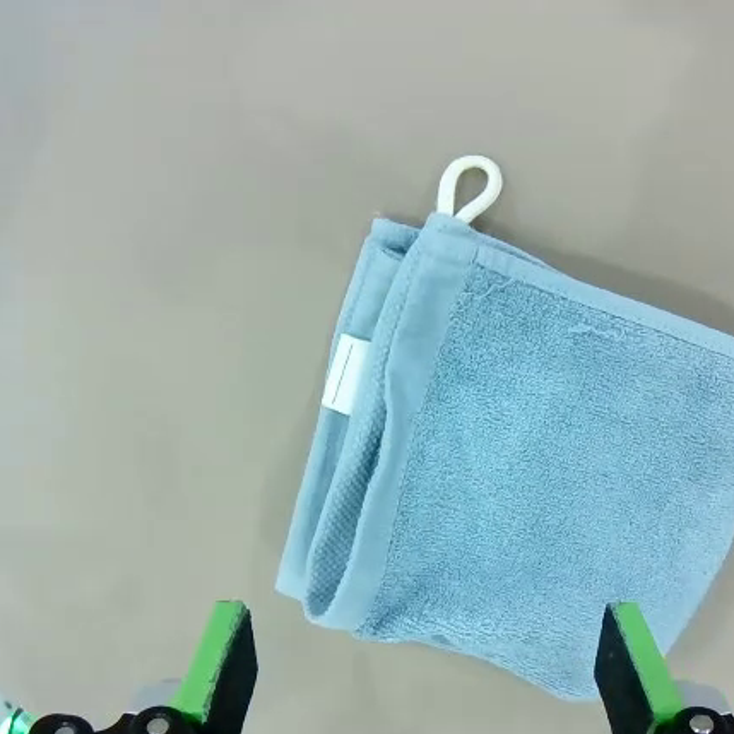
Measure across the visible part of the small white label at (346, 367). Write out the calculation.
Actual size ≈ 3.2 cm
Edges: (336, 410), (354, 337)
Apparent size = √((354 − 336)² + (410 − 337)²) = 75 px
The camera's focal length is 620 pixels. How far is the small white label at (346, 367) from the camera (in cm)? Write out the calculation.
Depth = focal length × actual size ÷ apparent size = 620 × 3.2 ÷ 75 = 26.5 cm
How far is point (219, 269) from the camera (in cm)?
25.7
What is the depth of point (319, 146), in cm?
23.7
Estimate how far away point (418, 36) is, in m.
0.220
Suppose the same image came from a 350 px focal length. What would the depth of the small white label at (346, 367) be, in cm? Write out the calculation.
Depth = focal length × actual size ÷ apparent size = 350 × 3.2 ÷ 75 = 14.9 cm
